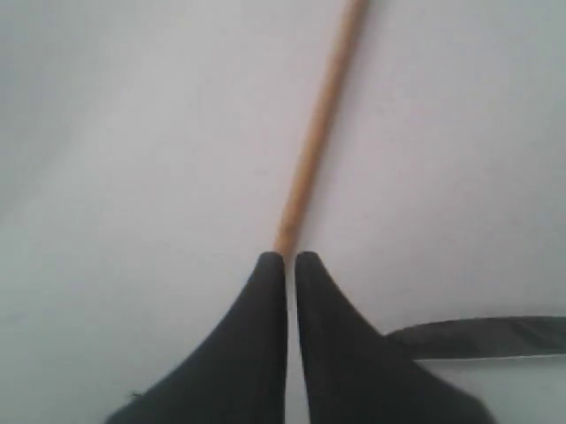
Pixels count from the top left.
What is the distance between the camera and the spot at column 352, row 41, in mm?
193 millimetres
At which pixel can you see a wooden chopstick, and how far away, in mm? If something is missing from the image, reply N/A.
column 318, row 132, 196 millimetres
What depth does the camera see the spot at column 372, row 115 at, in mm?
192 millimetres
